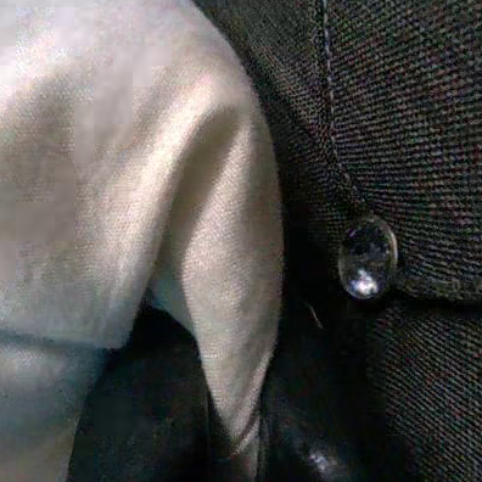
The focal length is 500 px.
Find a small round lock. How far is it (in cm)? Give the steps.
Location: (368, 263)
Endpoints: (368, 217), (368, 298)
Apparent size = 298 - 217 = 81 px
Actual size ≈ 1.2 cm
Distance = focal length × actual size / apparent size = 500 × 1.2 / 81 = 7.4 cm
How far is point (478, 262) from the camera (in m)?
0.060
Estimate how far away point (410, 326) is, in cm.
6.9
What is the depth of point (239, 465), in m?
0.066
